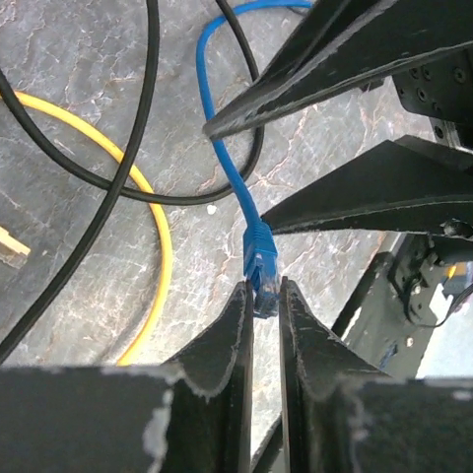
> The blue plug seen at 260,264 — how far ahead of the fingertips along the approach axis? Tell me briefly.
0.8 centimeters from the fingertips.
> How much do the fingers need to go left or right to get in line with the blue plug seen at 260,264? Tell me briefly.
For the blue plug seen at 260,264: 0.3 centimeters left.
